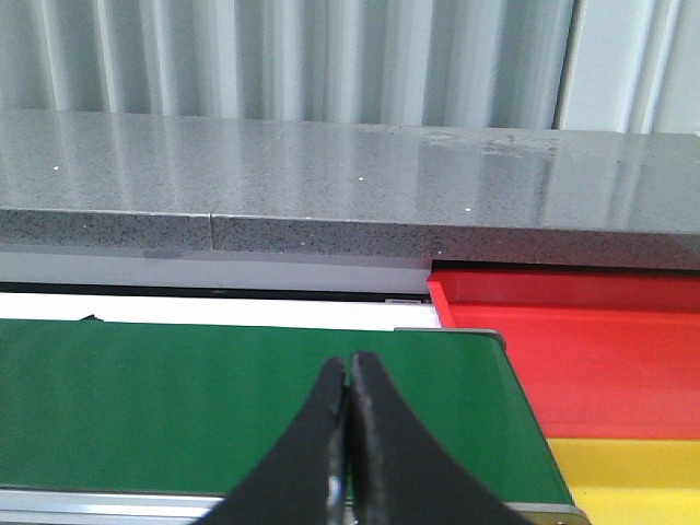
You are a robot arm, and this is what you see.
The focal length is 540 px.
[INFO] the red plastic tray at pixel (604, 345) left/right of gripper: Right.
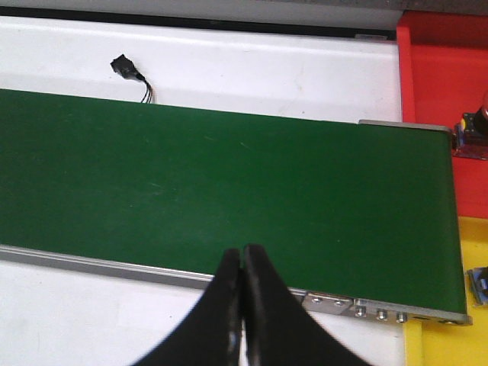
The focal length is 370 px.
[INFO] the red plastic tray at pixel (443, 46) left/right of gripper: Right.
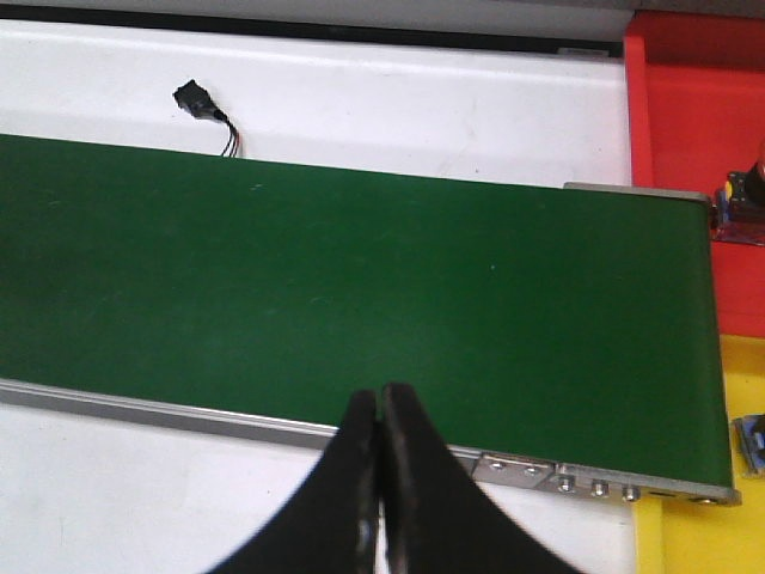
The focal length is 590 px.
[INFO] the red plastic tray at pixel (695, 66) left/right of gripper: Right.
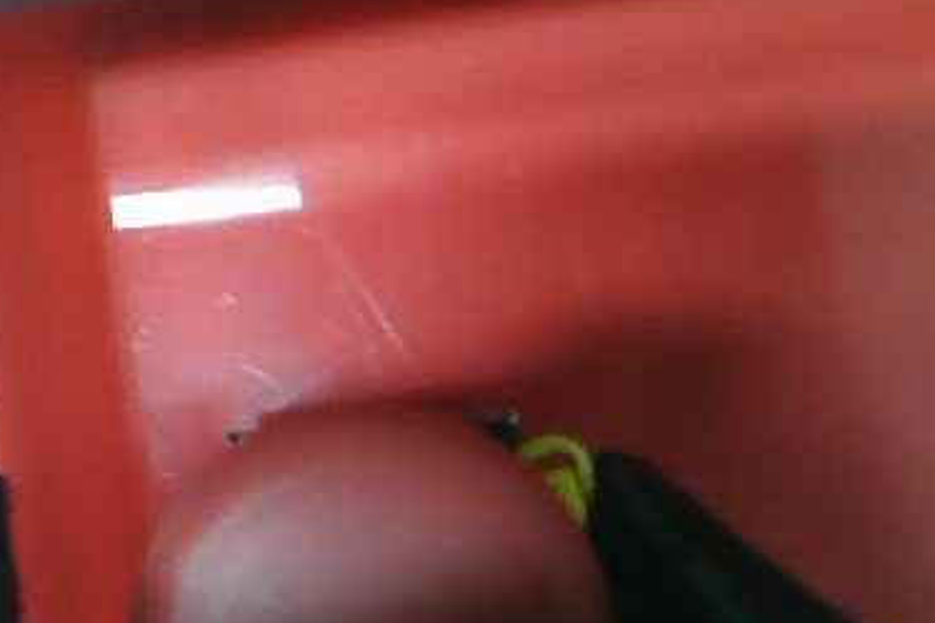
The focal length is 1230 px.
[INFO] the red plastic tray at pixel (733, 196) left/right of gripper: Right.
